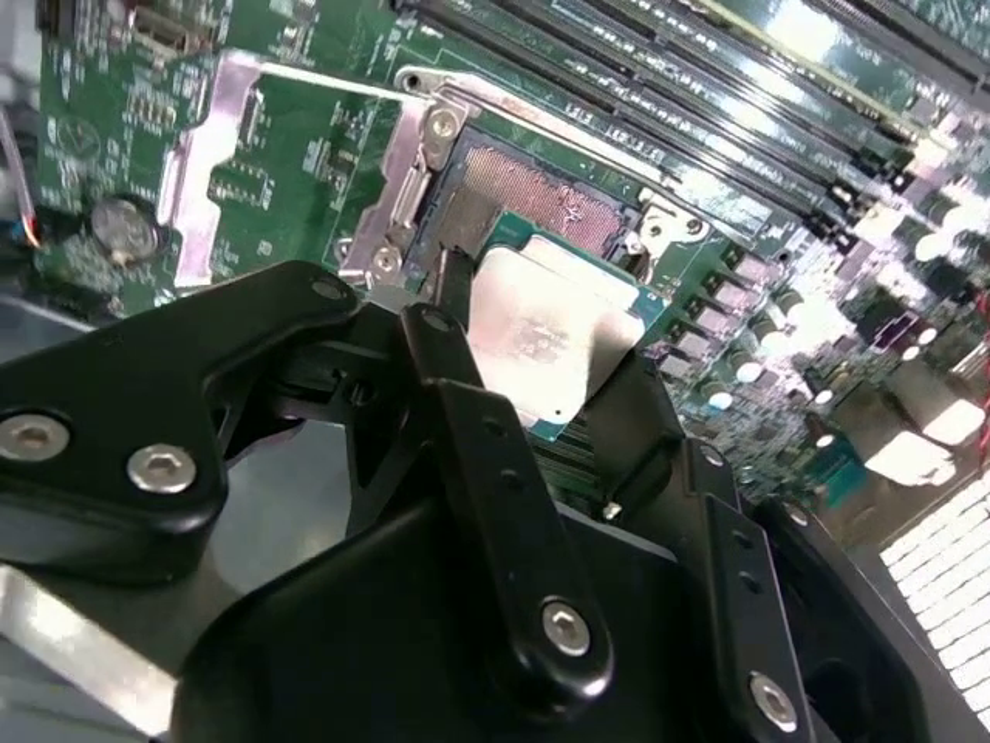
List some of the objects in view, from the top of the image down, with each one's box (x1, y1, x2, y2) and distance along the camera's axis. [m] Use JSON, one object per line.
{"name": "green motherboard", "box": [36, 0, 990, 500], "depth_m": 0.169}
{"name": "white grid panel", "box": [882, 475, 990, 729], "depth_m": 0.196}

